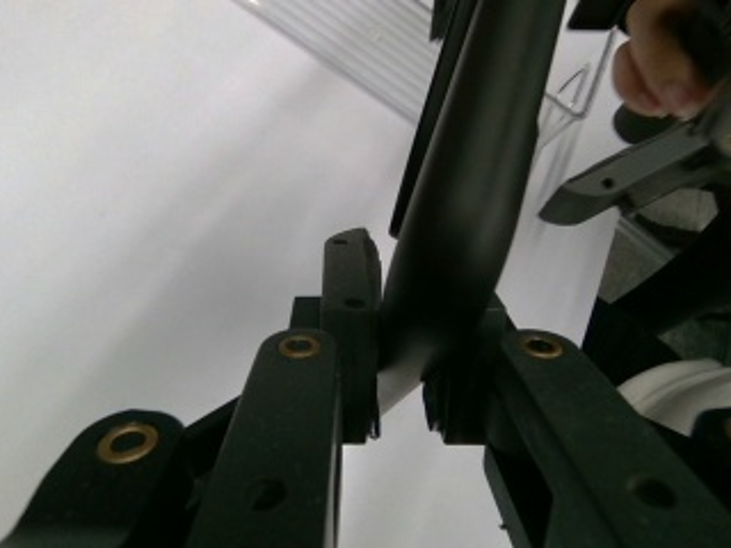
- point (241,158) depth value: 10.6 inches.
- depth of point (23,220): 8.7 inches.
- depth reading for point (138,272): 9.0 inches.
